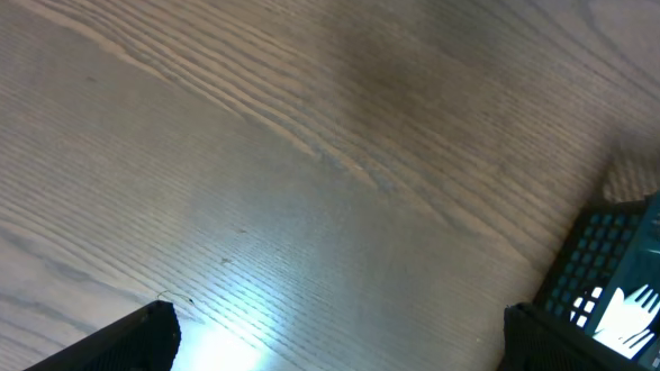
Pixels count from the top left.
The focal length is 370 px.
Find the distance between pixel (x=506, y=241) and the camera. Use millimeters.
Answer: 336 millimeters
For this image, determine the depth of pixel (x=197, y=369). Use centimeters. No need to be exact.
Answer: 33 centimeters
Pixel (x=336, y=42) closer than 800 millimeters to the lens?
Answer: Yes
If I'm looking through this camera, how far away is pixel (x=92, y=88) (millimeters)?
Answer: 336 millimeters
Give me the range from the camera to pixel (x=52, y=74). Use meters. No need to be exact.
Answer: 0.34 meters
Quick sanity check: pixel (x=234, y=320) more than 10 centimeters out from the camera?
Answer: Yes
